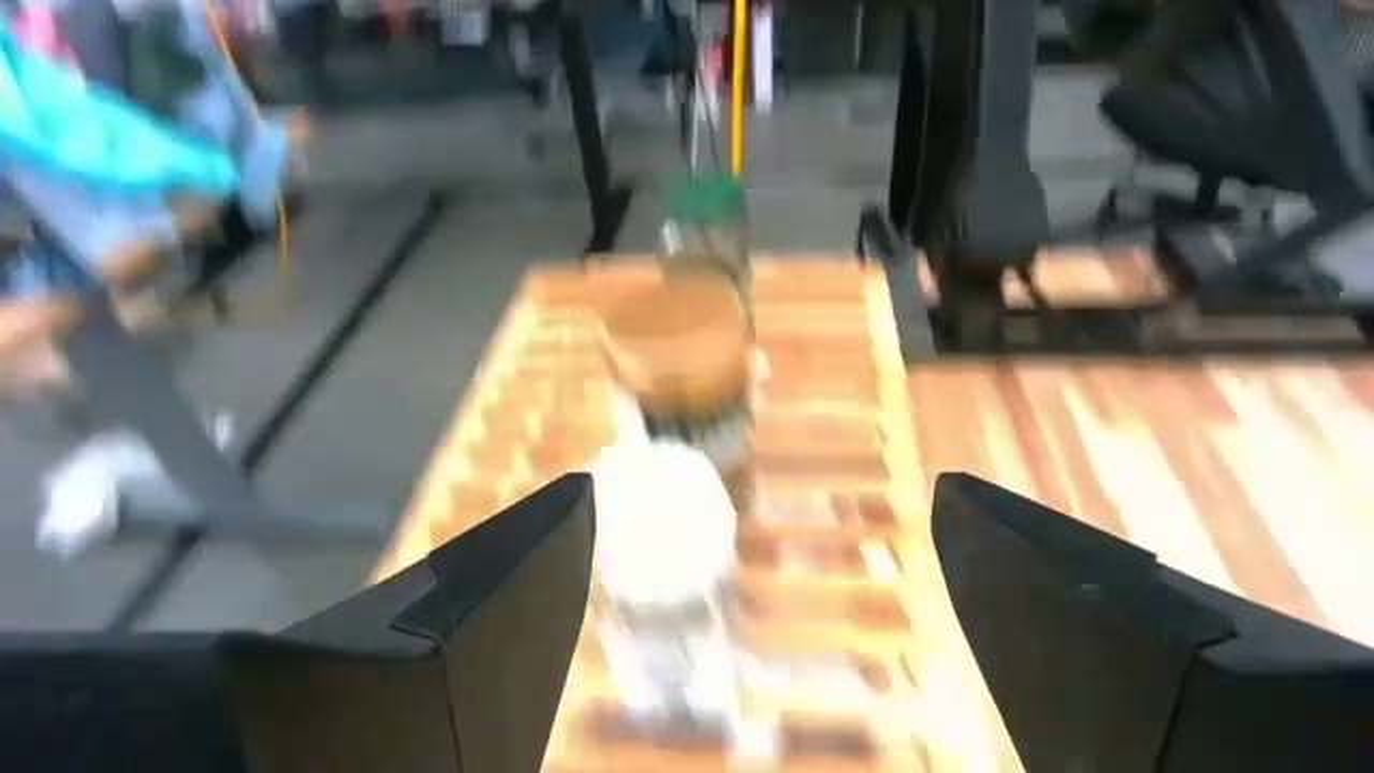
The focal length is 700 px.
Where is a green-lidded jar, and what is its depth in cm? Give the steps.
Pixel: (703, 237)
Edge pixels: (660, 248), (746, 248)
Size in the image = 746 - 660 = 86 px
Actual size ~ 4.5 cm
Depth = focal length * actual size / size in the image = 700 * 4.5 / 86 = 36.6 cm
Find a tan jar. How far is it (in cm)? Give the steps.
Pixel: (675, 331)
Edge pixels: (620, 396), (747, 393)
Size in the image = sqrt((747 - 620)**2 + (396 - 393)**2) = 127 px
Actual size ~ 5.0 cm
Depth = focal length * actual size / size in the image = 700 * 5.0 / 127 = 27.6 cm
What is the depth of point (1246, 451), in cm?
53.9
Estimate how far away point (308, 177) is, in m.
2.840
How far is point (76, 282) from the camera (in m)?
0.807
